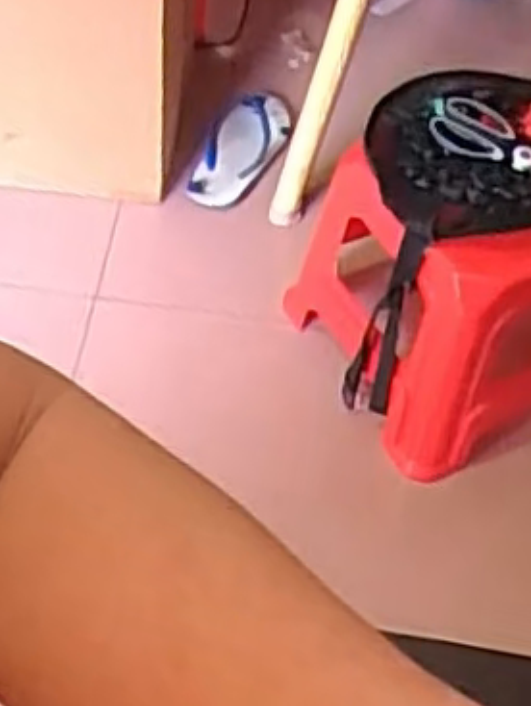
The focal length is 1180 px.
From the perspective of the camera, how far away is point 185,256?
1557mm

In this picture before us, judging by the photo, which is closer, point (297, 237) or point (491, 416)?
point (491, 416)

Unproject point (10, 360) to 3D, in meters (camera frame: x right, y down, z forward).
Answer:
(-0.080, 0.002, 0.370)

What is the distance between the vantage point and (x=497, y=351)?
121.4 cm

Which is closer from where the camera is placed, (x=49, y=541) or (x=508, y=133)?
(x=49, y=541)

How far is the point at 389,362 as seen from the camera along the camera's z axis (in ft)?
4.28

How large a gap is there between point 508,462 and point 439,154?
34.6 centimetres

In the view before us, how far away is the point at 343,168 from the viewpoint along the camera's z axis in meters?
1.32

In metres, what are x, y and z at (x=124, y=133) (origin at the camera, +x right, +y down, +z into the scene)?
(-0.184, -0.285, 1.509)

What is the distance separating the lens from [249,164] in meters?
1.63

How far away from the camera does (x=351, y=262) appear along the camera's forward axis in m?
1.49

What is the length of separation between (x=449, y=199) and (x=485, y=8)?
0.85 meters

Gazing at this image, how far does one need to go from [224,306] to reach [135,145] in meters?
0.24

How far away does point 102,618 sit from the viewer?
1.021 ft

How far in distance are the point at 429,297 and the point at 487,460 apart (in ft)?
0.71

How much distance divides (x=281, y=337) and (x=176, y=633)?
116.2cm

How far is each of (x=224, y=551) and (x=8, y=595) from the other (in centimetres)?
6.2

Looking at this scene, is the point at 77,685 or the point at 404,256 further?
the point at 404,256

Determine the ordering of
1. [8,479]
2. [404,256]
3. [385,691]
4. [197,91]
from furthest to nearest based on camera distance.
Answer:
1. [197,91]
2. [404,256]
3. [8,479]
4. [385,691]

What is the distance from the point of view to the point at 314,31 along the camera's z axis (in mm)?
1808

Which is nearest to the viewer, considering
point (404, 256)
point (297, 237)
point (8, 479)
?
point (8, 479)

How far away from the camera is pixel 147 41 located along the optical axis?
140.0 centimetres

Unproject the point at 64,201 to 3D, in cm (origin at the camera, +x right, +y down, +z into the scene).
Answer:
(-27.9, -21.1, 161.6)
